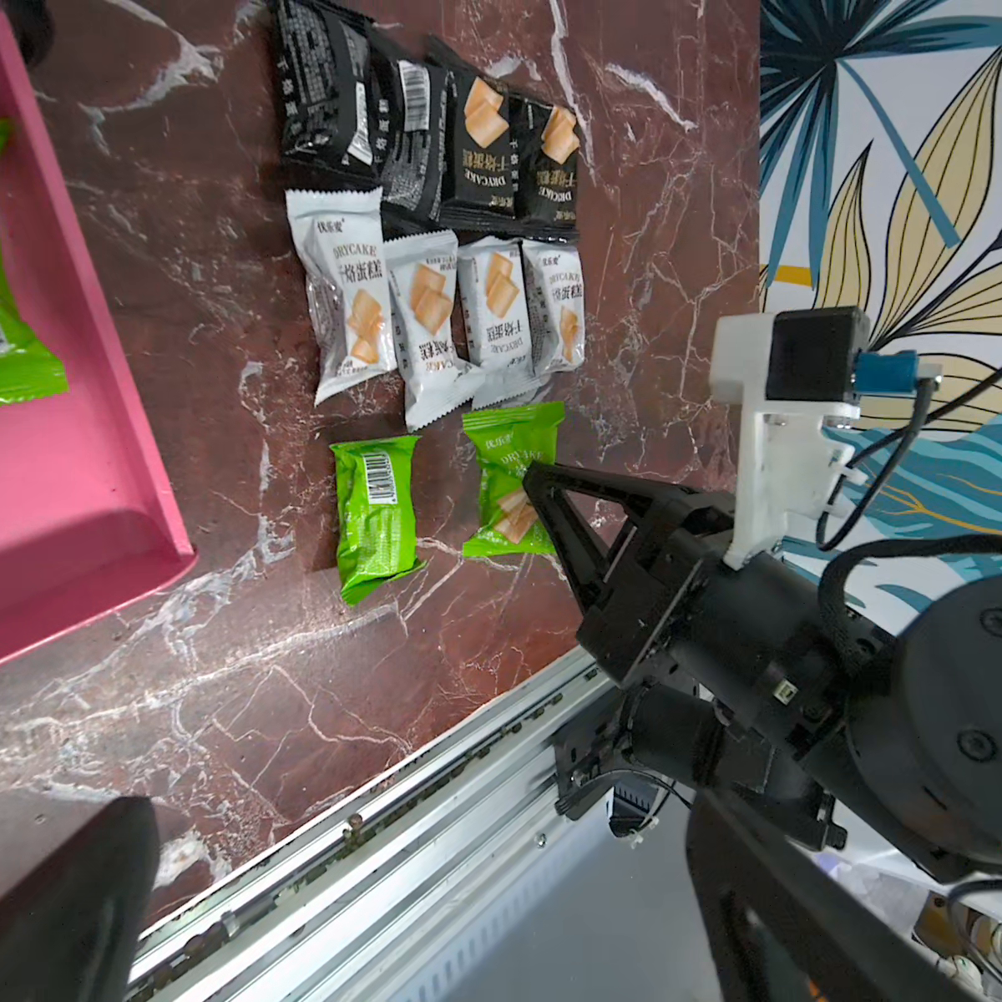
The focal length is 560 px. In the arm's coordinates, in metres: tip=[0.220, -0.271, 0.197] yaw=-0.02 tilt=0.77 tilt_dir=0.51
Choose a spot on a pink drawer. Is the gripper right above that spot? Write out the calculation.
Pink drawer: pixel (133, 407)
Going straight down, the gripper lands at: (138, 591)
Gap right in the image ≈ -0.007 m
Gap up in the image ≈ 0.069 m
Image right, in the arm's axes = (cos(yaw), sin(yaw)) = (cos(-0.02), sin(-0.02)) = (1.000, -0.020)
Image up, in the arm's axes = (-sin(yaw), cos(yaw)) = (0.020, 1.000)
Move = gap right · image right + gap up · image up = -0.007 · (1.000, -0.020) + 0.069 · (0.020, 1.000) = (-0.006, 0.069) m
New position = tip + move = (0.220, -0.271) + (-0.006, 0.069) = (0.214, -0.202) m
Distance to move = √((-0.006)² + 0.069²) = 0.069 m
Lined up (within 0.02 m)? 0.069 ≥ 0.02, so no
